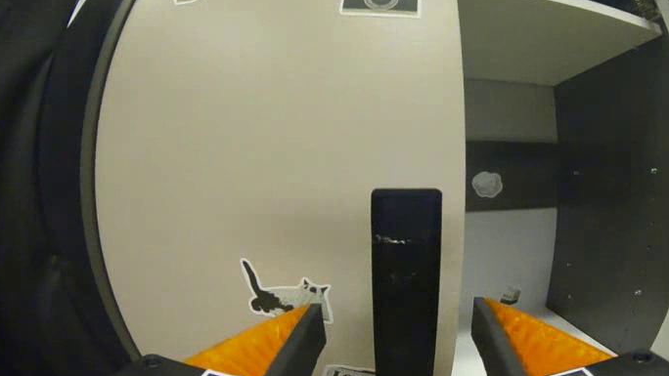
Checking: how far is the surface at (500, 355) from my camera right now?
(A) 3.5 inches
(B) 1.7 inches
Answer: A
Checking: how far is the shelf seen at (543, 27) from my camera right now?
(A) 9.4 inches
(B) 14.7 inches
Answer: A
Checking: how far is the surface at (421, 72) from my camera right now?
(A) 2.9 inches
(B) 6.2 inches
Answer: B
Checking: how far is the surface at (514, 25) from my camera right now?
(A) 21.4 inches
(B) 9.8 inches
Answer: B
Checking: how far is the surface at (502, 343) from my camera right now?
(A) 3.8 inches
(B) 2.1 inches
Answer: A
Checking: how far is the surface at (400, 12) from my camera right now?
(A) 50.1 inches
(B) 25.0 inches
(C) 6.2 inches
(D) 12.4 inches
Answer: C
